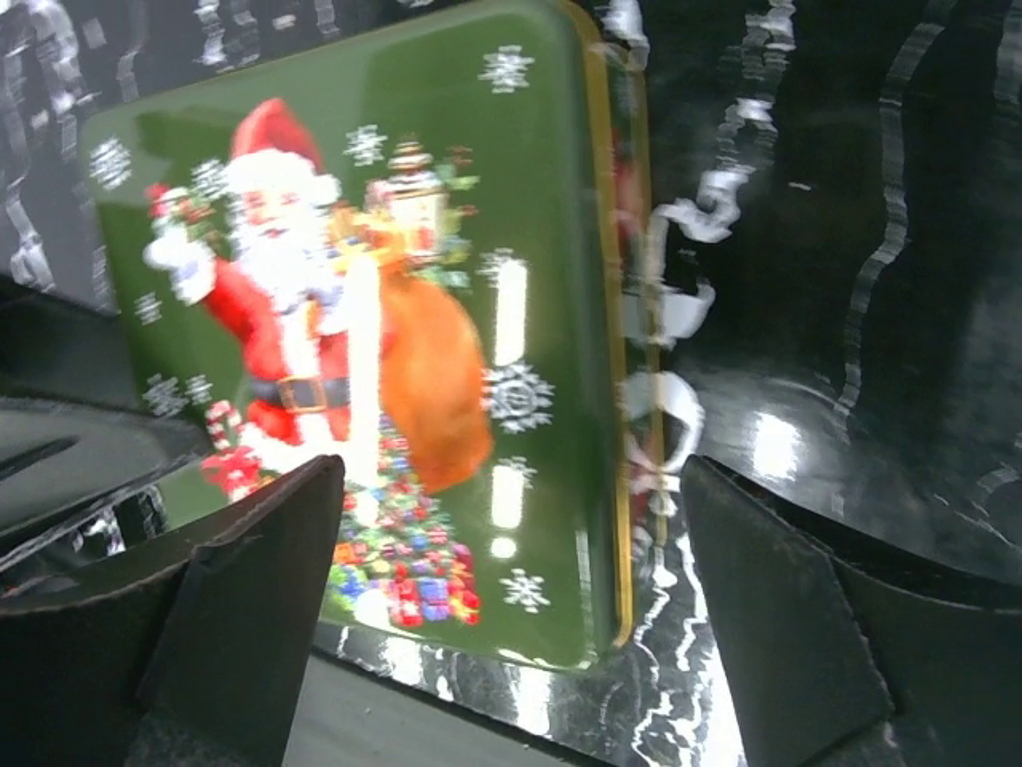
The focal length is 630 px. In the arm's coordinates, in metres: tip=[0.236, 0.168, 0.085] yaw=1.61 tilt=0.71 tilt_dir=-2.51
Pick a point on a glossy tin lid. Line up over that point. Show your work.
Glossy tin lid: pixel (505, 552)
Where the gripper would land: (528, 456)
Gap right in the picture ~ -0.007 m
Gap up in the picture ~ -0.030 m
Picture right, in the arm's axes = (cos(yaw), sin(yaw)) = (cos(1.61), sin(1.61)) = (-0.039, 0.999)
Picture up, in the arm's axes = (-sin(yaw), cos(yaw)) = (-0.999, -0.039)
Move = gap right * picture right + gap up * picture up = -0.007 * (-0.039, 0.999) + (-0.030) * (-0.999, -0.039) = (0.030, -0.006) m
Target = tip + move = (0.236, 0.168) + (0.030, -0.006) = (0.266, 0.162) m
Length of the move = sqrt(0.030**2 + (-0.006)**2) = 0.031 m
Already lined up (within 0.02 m)? 0.031 >= 0.02, so no
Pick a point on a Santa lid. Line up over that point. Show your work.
Santa lid: pixel (275, 151)
Where the gripper would land: (528, 456)
Gap right in the picture ~ -0.070 m
Gap up in the picture ~ 0.075 m
Picture right, in the arm's axes = (cos(yaw), sin(yaw)) = (cos(1.61), sin(1.61)) = (-0.039, 0.999)
Picture up, in the arm's axes = (-sin(yaw), cos(yaw)) = (-0.999, -0.039)
Move = gap right * picture right + gap up * picture up = -0.070 * (-0.039, 0.999) + 0.075 * (-0.999, -0.039) = (-0.072, -0.073) m
Target = tip + move = (0.236, 0.168) + (-0.072, -0.073) = (0.164, 0.095) m
Length of the move = sqrt((-0.072)**2 + (-0.073)**2) = 0.103 m
Already lined up (within 0.02 m)? 0.103 >= 0.02, so no
